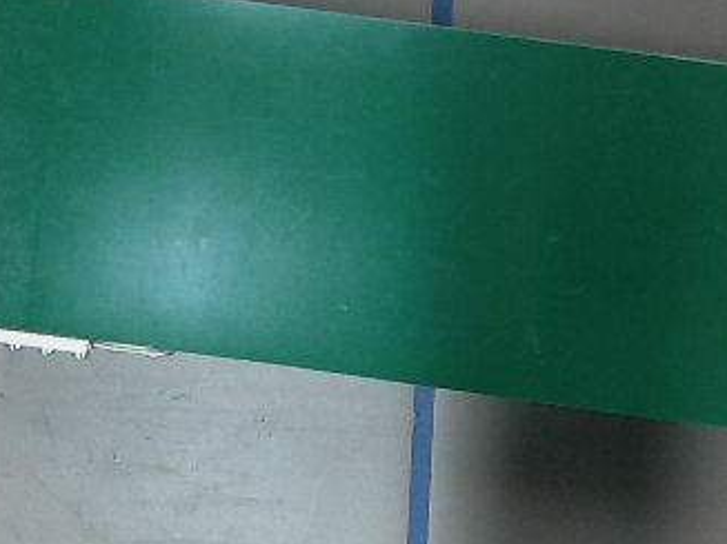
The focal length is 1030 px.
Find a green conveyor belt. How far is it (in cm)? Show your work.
Location: (450, 207)
Edges: (507, 395), (554, 43)
Apparent size = √((554 - 507)² + (395 - 43)²) = 355 px
Physical size ≈ 14.8 cm
Distance from the camera = focal length × physical size / apparent size = 1030 × 14.8 / 355 = 42.9 cm
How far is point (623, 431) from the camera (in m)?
0.502
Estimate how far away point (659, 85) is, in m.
0.424
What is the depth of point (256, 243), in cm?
43.0
